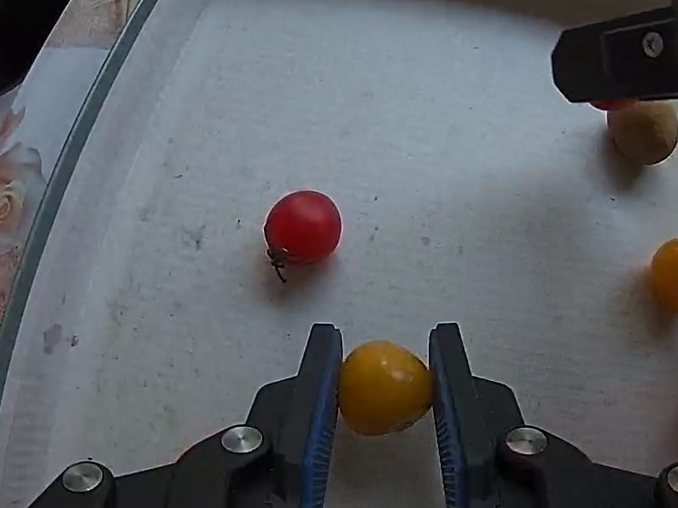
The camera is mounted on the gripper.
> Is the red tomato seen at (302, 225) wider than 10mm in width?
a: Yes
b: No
a
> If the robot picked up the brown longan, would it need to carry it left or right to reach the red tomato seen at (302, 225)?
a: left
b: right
a
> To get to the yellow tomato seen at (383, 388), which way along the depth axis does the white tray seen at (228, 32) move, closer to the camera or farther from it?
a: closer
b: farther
a
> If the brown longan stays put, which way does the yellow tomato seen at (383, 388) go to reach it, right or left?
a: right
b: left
a
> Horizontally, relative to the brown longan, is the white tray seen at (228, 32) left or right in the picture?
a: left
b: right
a
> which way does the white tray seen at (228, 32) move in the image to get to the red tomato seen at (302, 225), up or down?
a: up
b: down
b
